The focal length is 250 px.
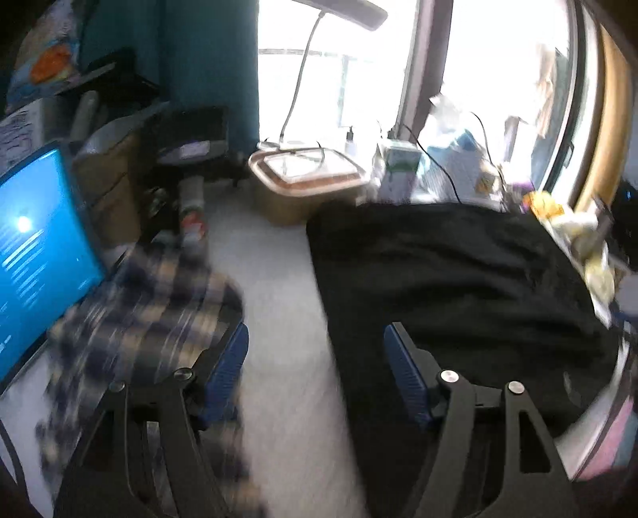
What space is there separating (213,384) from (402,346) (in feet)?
0.247

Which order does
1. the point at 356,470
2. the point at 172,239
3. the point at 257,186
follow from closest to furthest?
1. the point at 356,470
2. the point at 172,239
3. the point at 257,186

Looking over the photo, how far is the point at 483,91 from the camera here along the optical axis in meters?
1.312

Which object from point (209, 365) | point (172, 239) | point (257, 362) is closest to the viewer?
point (209, 365)

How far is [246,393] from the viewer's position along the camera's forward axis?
15.2 centimetres

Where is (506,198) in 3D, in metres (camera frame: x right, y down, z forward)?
(0.442, -0.155, 0.424)

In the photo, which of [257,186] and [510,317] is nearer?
[510,317]

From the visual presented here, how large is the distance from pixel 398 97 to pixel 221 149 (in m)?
0.461

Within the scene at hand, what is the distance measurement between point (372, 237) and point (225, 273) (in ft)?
0.567

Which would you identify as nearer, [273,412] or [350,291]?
[273,412]

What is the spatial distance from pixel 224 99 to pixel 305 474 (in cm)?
41.7

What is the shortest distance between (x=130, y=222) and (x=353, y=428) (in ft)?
1.042

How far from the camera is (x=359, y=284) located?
235 mm

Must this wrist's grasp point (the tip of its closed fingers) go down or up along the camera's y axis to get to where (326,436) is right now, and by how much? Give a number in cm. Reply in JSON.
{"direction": "down", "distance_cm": 8.2}

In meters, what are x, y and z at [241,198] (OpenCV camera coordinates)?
(-0.109, -0.098, 0.338)

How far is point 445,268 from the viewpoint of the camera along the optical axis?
0.258 metres

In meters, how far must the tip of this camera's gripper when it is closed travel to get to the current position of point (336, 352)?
0.067

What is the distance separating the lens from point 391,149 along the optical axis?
29.3 cm

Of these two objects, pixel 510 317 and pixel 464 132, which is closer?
pixel 510 317

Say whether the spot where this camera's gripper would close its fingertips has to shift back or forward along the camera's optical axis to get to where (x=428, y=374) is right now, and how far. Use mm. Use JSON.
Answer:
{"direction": "back", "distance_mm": 56}

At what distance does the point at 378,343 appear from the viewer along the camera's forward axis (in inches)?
7.46

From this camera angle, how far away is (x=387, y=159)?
0.302 m

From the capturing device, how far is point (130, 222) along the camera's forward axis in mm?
233

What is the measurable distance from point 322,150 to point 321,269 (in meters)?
0.200

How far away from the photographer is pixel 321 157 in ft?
1.068

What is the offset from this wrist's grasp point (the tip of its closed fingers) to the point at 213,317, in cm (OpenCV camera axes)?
(-7.6, 0.4, 3.8)

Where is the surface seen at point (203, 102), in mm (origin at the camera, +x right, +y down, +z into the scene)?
(-158, -229, 261)
